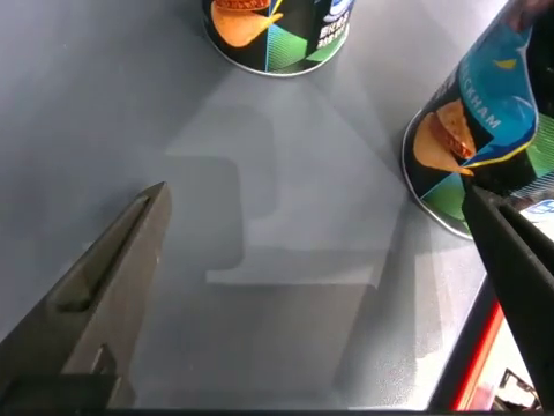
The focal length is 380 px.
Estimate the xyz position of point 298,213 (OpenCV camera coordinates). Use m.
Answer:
(0.009, 0.002, 0.150)

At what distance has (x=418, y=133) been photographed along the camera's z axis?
0.144m

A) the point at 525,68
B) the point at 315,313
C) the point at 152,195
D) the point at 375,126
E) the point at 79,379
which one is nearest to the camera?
the point at 79,379

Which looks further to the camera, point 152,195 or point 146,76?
point 146,76

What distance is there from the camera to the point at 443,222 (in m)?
0.149

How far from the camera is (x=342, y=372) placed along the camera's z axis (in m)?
0.131

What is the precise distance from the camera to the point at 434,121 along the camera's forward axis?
0.434 ft

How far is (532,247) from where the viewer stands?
3.78 inches

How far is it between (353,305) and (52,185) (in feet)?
0.411

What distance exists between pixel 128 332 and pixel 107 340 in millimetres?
10

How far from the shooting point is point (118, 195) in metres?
0.151

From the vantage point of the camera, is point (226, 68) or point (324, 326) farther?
point (226, 68)

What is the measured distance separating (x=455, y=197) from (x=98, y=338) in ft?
0.395

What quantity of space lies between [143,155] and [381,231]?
3.96 inches

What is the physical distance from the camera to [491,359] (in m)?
0.137

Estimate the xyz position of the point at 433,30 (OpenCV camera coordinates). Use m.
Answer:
(0.075, -0.085, 0.180)

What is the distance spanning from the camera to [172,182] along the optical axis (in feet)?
0.502

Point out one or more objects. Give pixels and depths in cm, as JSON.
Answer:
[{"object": "back can", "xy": [282, 34], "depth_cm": 14.5}]
